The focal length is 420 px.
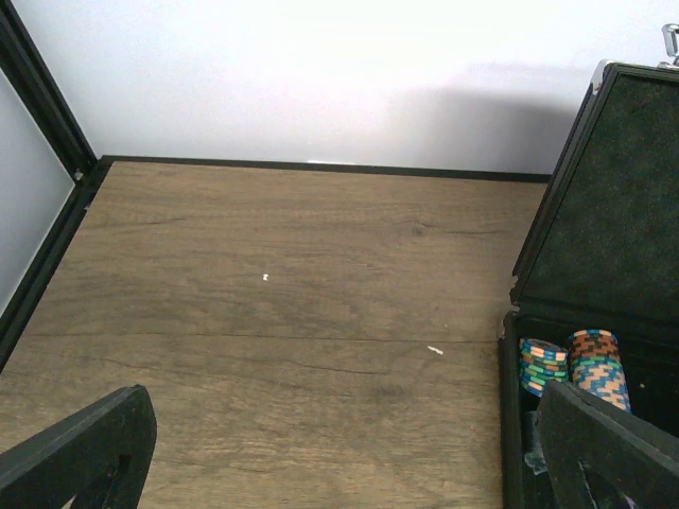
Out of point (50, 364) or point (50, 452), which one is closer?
point (50, 452)

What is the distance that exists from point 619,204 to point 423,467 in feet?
0.84

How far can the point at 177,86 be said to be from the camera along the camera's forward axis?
47.4cm

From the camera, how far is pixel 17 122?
0.45 m

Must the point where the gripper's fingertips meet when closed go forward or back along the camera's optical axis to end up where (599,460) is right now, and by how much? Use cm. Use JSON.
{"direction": "back", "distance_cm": 2.2}

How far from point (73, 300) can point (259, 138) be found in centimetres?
27.9

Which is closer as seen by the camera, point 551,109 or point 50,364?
point 50,364

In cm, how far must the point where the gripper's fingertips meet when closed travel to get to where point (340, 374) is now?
28.1

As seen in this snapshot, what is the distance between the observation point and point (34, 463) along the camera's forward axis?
2.39 inches

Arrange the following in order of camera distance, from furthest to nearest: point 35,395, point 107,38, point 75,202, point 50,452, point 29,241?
point 75,202, point 29,241, point 107,38, point 35,395, point 50,452

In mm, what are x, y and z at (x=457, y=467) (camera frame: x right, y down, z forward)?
(90, 166, 327)

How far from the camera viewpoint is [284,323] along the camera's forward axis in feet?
1.30

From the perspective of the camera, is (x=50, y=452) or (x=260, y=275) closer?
(x=50, y=452)

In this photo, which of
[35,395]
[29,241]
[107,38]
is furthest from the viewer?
[29,241]

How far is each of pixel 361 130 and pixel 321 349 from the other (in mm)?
281

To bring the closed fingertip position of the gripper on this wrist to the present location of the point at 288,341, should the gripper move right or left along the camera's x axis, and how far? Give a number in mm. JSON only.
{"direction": "left", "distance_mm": 52}

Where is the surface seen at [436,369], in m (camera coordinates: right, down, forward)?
(0.084, 0.101, 0.375)

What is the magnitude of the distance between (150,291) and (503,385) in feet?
1.12

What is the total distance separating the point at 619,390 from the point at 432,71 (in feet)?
1.17

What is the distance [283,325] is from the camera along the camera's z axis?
0.40 m

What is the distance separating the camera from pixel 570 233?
13.22 inches

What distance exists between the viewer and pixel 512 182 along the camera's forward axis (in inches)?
20.82

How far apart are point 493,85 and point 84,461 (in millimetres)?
505

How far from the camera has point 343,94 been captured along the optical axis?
18.89 inches

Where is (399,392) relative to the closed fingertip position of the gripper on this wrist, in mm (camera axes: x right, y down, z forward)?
(48, 82, 266)

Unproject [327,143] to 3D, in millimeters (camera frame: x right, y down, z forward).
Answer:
(-21, -147, 532)

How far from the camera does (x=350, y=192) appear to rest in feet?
1.66
